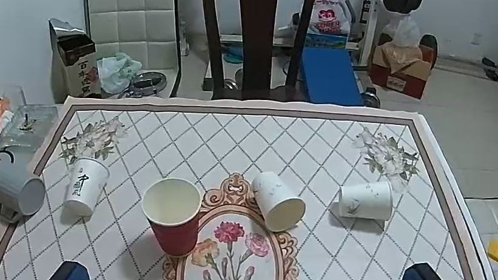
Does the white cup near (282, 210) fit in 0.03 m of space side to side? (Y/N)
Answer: N
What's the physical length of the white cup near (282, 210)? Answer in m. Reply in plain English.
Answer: About 0.103 m.
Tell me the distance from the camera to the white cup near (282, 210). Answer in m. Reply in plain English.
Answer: Around 0.606 m.
